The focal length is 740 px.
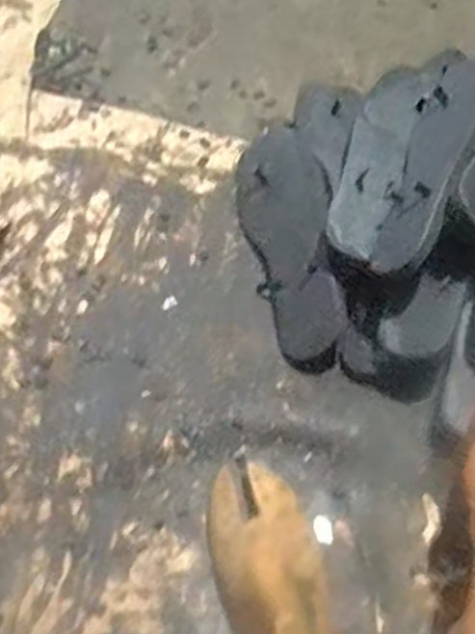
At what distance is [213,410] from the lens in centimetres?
65.8

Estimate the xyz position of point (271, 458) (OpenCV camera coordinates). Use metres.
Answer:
(0.029, 0.123, 0.639)

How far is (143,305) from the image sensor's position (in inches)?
29.05

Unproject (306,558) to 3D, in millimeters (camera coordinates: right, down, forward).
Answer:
(53, 185, 558)

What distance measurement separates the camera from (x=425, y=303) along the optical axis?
64.3cm

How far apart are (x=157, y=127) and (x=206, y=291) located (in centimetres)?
24.2

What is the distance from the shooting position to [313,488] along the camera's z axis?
625 millimetres

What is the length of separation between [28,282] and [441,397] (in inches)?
16.36

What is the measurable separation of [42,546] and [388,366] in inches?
12.90

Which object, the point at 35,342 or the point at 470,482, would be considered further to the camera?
the point at 35,342

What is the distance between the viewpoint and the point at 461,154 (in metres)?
0.623

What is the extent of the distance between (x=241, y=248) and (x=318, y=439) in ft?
0.741

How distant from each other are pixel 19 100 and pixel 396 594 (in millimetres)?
697

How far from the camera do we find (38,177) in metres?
0.836

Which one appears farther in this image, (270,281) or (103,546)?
(270,281)

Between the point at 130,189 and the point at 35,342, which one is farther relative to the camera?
the point at 130,189

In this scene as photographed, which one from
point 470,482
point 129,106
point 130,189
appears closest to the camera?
point 470,482

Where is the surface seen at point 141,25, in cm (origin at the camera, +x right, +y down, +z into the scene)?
(-12.3, -37.7, 98.5)

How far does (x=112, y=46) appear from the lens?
97.6 centimetres

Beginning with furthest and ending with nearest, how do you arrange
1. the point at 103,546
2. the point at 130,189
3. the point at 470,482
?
the point at 130,189, the point at 103,546, the point at 470,482

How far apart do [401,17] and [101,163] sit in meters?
0.448

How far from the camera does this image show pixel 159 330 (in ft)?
2.355

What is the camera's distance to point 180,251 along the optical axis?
2.525 feet
